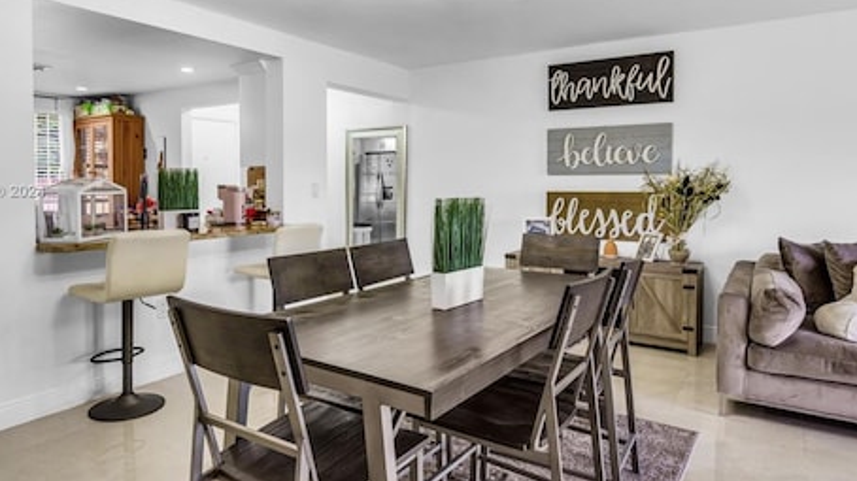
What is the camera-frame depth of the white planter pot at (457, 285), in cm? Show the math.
Edge pixels: (430, 288), (484, 288)
True size parallel to the image plane ≈ 19.7 cm
Apparent size = 484 − 430 = 54 px
Focal length ≈ 570 px
Distance = focal length × true size ÷ apparent size = 570 × 19.7 ÷ 54 = 207.9 cm
